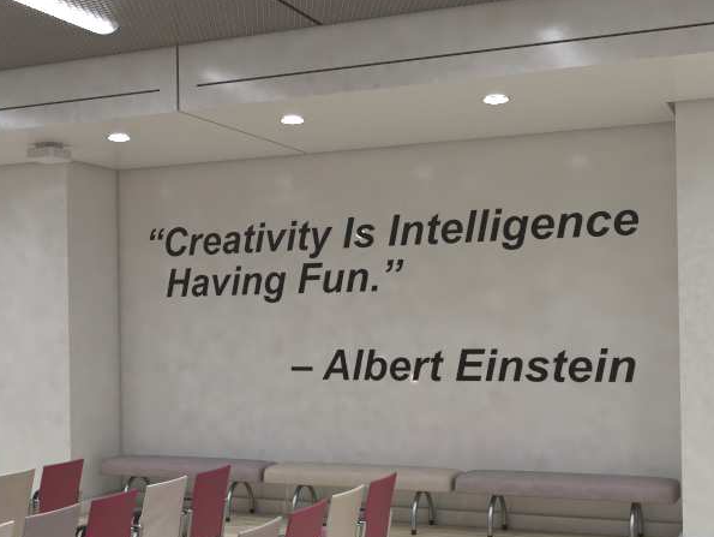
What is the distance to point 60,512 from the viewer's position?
5590 mm

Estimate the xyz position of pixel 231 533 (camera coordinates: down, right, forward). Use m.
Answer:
(2.35, -1.12, 9.33)

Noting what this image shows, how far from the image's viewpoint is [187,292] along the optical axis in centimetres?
1087

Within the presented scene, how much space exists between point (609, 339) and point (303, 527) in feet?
14.7

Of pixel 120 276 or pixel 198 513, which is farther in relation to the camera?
pixel 120 276

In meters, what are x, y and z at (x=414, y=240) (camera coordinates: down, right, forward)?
(-0.25, 0.53, 9.94)

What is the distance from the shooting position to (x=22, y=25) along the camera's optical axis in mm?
7578

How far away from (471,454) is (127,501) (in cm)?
421

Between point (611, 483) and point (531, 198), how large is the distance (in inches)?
102

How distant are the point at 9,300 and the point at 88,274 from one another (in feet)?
2.77

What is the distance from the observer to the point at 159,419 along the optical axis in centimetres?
1094

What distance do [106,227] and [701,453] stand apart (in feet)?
20.5

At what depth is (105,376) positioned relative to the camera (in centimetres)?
1090

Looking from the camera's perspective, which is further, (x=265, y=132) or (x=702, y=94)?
(x=265, y=132)

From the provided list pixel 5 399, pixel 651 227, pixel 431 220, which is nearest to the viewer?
pixel 651 227

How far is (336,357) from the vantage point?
10.2m

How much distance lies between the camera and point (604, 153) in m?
9.31

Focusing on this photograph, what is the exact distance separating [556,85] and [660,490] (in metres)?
3.33

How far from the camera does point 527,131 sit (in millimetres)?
9395

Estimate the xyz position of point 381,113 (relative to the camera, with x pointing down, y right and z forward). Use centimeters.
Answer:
(-122, 19, 845)

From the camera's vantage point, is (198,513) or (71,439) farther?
(71,439)

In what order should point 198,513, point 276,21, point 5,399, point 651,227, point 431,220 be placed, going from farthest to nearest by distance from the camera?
point 5,399 → point 431,220 → point 651,227 → point 276,21 → point 198,513

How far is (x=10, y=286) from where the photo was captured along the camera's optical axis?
35.0ft
